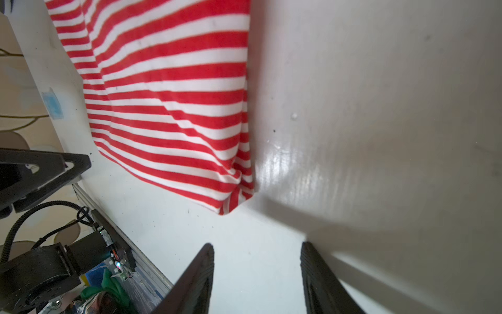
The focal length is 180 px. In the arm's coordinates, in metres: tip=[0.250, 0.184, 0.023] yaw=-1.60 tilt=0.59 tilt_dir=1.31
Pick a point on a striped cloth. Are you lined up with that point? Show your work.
Striped cloth: at (157, 55)
Where the gripper would land: (269, 232)
Gap right in the picture ≈ -0.053 m
Gap up in the picture ≈ 0.092 m
Picture right, in the arm's axes = (cos(yaw), sin(yaw)) = (cos(-1.60), sin(-1.60)) = (-0.029, -1.000)
Picture up, in the arm's axes = (-sin(yaw), cos(yaw)) = (1.000, -0.029)
Move = gap right · picture right + gap up · picture up = -0.053 · (-0.029, -1.000) + 0.092 · (1.000, -0.029) = (0.094, 0.050) m
Goal = tip + move = (0.250, 0.184) + (0.094, 0.050) = (0.344, 0.234) m
Distance to move = √(0.094² + 0.050²) = 0.106 m
Lined up (within 0.02 m)? 0.106 ≥ 0.02, so no
